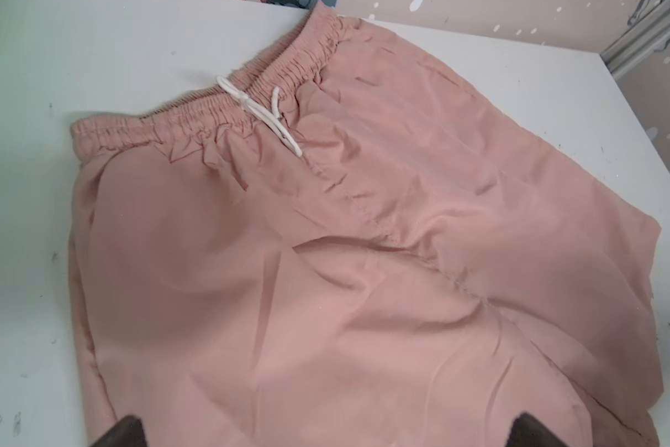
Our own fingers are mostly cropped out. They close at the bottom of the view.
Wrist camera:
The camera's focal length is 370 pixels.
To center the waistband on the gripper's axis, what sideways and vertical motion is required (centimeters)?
left 2.9 cm; up 5.1 cm

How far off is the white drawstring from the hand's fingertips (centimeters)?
29.1 cm

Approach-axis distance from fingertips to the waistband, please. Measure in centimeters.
35.9 cm

